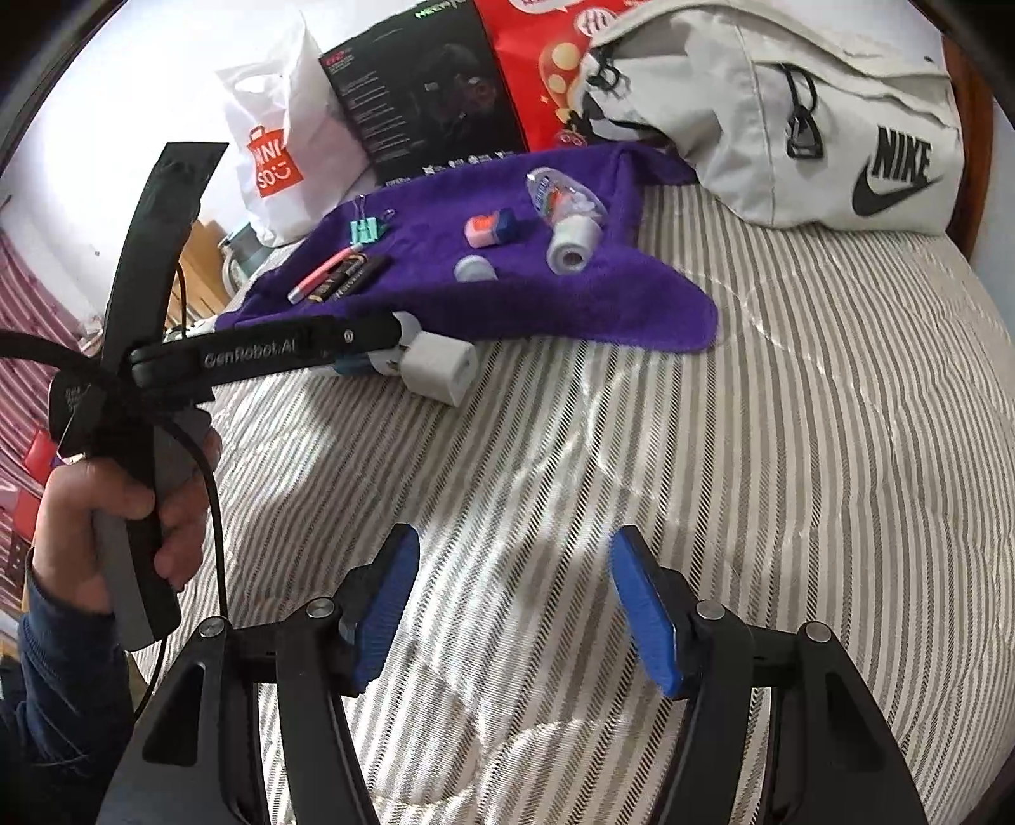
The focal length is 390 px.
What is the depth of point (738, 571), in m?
0.116
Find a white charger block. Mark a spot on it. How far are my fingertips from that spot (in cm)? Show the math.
Where the fingertips would meet: at (518, 539), depth ≈ 12.9 cm
White charger block: at (438, 368), depth ≈ 17.7 cm
Ahead = object depth - fingertip depth = 17.7 - 12.9 = 4.8 cm
Right of the fingertips ≈ -3.7 cm
Down from the fingertips ≈ -6.6 cm
Total distance = sqrt(ahead^2 + right^2 + down^2) = sqrt(4.8^2 + (-3.7)^2 + (-6.6)^2) = 9.0 cm
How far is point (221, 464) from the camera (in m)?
0.236
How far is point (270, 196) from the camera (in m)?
0.377
